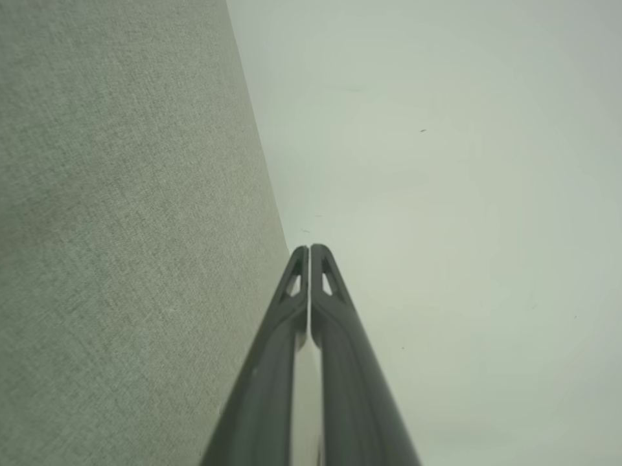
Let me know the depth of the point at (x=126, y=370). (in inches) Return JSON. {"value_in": 6.7}
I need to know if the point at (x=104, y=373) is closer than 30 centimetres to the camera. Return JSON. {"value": true}
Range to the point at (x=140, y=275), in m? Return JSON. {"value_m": 0.185}
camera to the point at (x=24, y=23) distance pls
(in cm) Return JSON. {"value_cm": 13.3}
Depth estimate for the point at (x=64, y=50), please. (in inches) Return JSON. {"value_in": 6.0}
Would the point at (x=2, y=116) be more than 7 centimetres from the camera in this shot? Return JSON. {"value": true}
